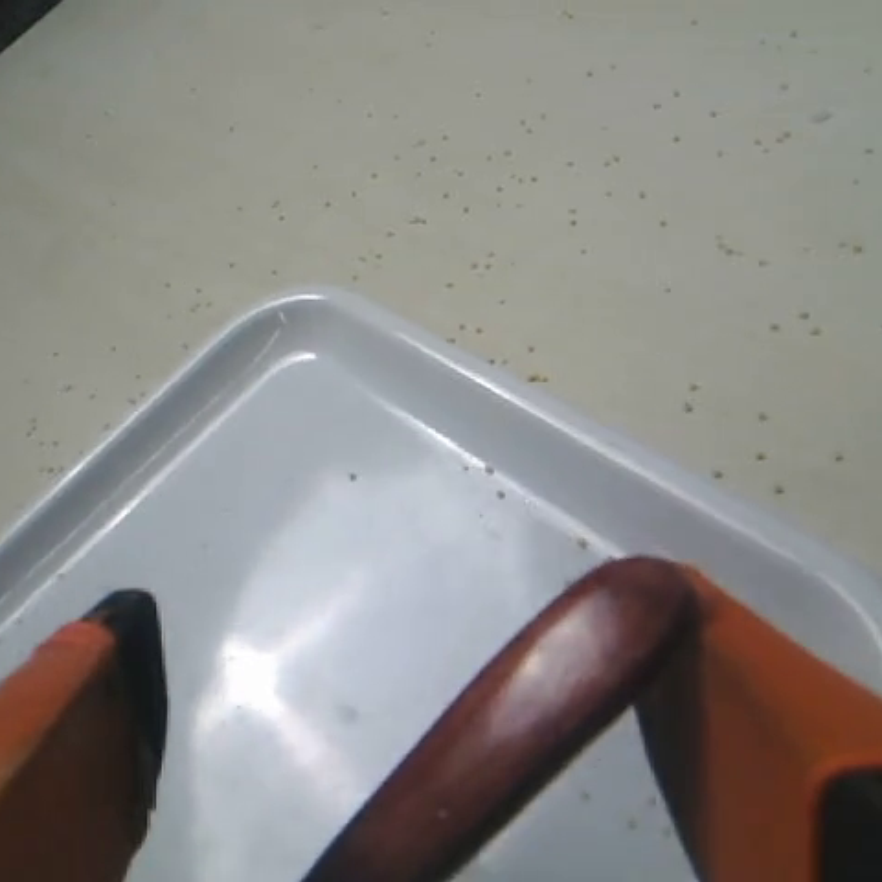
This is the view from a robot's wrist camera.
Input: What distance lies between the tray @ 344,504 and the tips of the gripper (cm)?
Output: 8.6 centimeters
